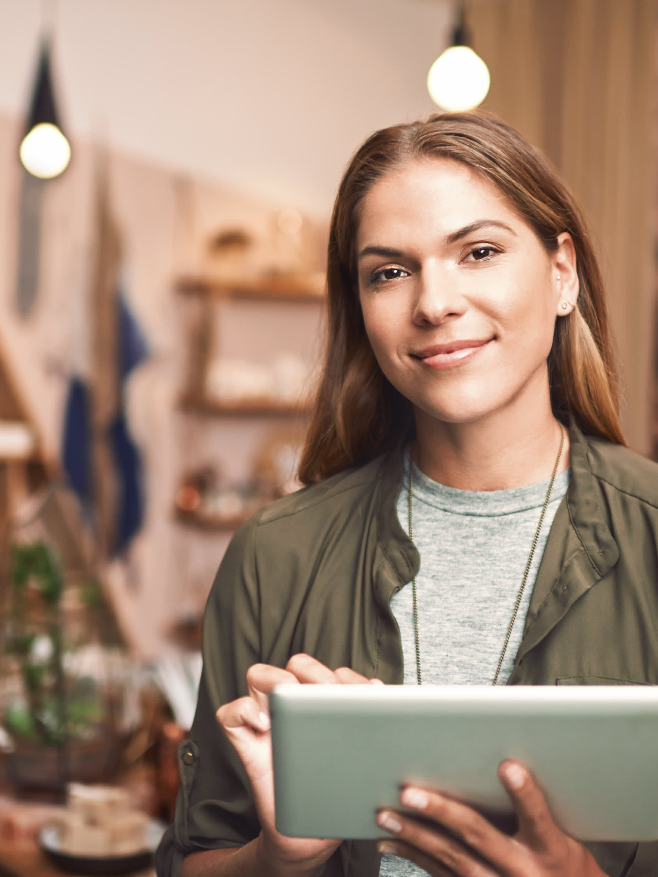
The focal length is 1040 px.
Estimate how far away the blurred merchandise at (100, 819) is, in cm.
164.0
